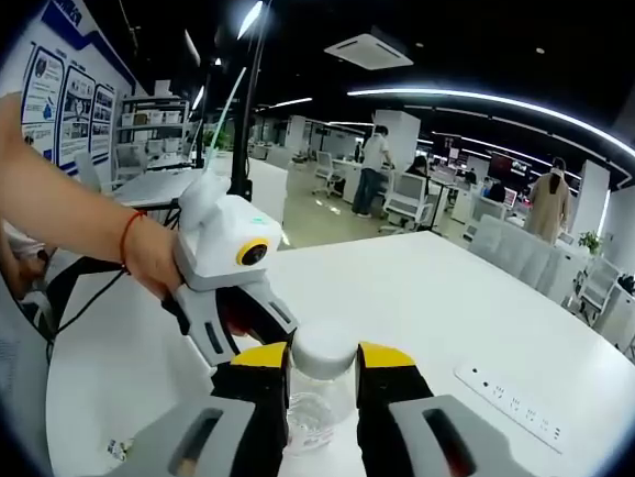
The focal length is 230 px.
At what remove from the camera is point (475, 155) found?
4.453m

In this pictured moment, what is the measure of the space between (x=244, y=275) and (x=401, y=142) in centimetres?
544.9

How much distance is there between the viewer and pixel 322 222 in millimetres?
3216

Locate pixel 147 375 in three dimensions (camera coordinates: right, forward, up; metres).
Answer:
(-0.208, 0.187, -0.167)

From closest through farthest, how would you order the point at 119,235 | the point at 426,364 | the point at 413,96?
the point at 119,235, the point at 426,364, the point at 413,96

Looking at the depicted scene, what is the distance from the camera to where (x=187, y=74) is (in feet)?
3.190

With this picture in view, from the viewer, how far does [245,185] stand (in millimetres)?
537

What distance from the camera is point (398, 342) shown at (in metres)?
0.323

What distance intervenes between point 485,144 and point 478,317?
19.290ft

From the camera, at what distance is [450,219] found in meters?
4.676

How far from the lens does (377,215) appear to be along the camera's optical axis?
12.657 feet

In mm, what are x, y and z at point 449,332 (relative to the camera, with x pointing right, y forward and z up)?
(241, 347, -171)

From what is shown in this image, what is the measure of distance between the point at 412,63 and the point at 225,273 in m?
3.496

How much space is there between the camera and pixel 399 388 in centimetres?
6.4

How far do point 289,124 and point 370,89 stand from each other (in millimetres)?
2058

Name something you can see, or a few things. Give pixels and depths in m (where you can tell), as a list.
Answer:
- power strip [514, 401]
- small crumpled scrap [119, 448]
- cap [323, 344]: 0.099 m

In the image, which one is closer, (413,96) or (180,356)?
(180,356)

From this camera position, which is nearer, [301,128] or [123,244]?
[123,244]
